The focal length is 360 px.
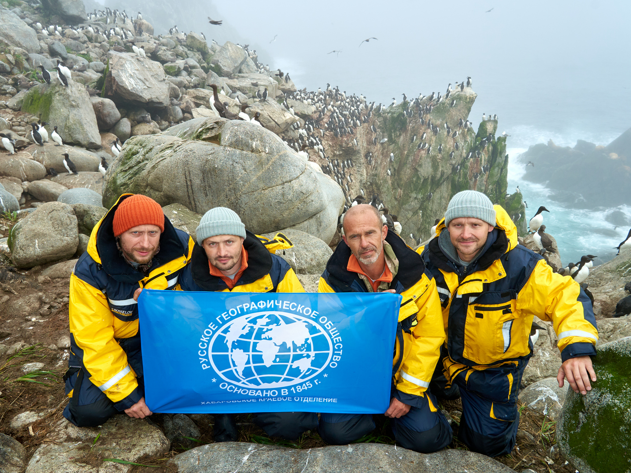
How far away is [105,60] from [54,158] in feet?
61.7

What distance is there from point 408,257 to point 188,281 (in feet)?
7.08

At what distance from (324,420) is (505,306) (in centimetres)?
203

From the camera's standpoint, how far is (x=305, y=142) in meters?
24.7

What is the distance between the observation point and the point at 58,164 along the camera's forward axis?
42.8ft

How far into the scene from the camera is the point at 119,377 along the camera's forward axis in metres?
3.26

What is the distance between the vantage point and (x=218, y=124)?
28.1 feet

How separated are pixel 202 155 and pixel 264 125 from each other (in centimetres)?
1497

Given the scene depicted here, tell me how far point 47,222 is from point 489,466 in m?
7.56

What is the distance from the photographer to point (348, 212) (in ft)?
10.8

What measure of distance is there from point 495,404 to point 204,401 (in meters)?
2.85

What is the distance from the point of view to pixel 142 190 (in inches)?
329

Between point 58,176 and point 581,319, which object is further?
point 58,176

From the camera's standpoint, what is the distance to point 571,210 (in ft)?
250

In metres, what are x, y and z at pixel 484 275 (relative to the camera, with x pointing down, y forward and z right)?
(0.35, 3.26, 1.56)

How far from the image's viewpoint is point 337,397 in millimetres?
3310

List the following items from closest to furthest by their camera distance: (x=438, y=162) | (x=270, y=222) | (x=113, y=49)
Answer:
(x=270, y=222)
(x=113, y=49)
(x=438, y=162)

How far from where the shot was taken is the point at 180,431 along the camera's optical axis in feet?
11.8

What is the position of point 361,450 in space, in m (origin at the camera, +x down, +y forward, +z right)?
(1.85, 3.08, 0.40)

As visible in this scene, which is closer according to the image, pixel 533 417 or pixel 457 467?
pixel 457 467

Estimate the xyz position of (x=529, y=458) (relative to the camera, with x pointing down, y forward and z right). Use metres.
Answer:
(2.20, 3.50, 2.12)

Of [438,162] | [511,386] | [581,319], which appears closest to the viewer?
[581,319]

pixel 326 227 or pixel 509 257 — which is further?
pixel 326 227
